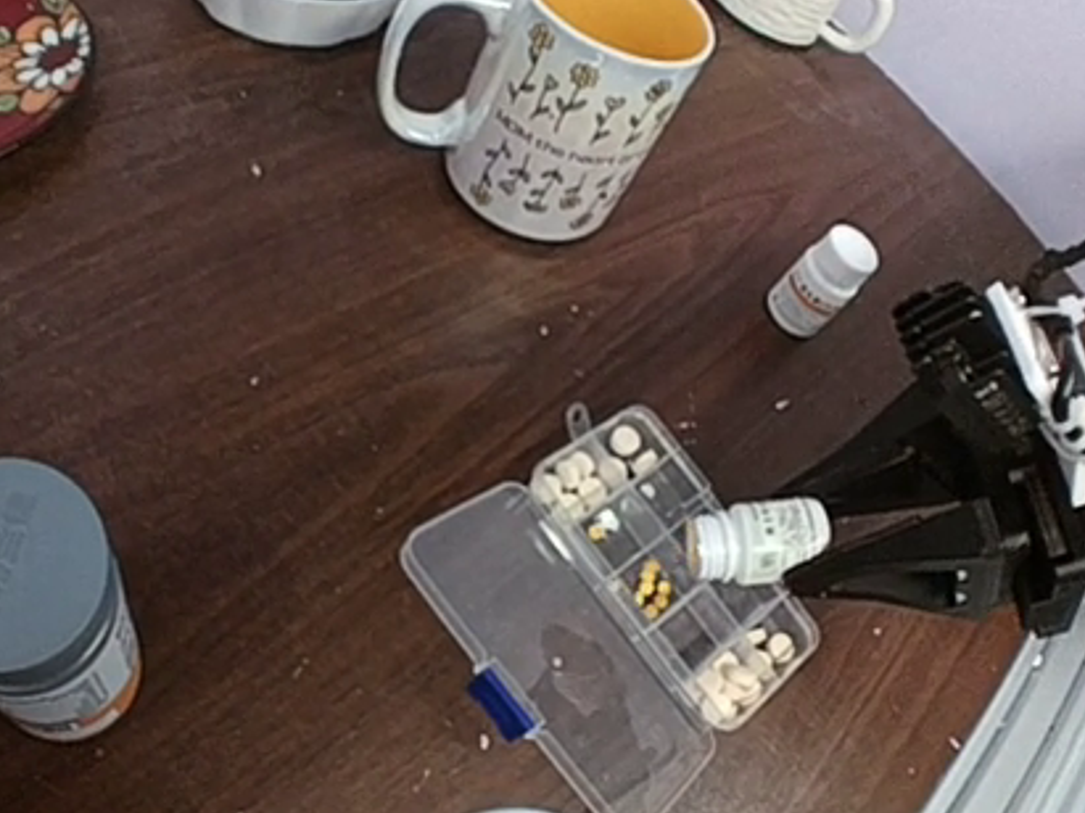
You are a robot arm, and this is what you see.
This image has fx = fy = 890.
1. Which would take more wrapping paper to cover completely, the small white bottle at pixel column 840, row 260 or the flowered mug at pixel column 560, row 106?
the flowered mug
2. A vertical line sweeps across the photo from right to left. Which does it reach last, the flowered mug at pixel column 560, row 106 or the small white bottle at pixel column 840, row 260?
the flowered mug
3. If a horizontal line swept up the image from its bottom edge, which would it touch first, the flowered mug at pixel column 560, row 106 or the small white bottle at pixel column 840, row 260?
the small white bottle
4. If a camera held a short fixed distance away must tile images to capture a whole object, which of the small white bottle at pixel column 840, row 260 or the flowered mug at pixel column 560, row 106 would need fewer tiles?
the small white bottle
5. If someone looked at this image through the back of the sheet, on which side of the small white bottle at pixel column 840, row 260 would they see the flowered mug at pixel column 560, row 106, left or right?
right
